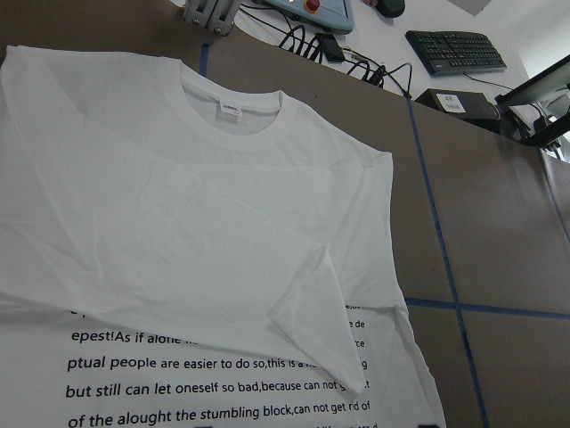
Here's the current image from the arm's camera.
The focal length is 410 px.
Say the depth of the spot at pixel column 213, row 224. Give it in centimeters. 46.8
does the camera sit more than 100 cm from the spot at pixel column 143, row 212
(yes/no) No.
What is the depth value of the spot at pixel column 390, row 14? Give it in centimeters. 111.9
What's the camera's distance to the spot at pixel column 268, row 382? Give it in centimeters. 42.1
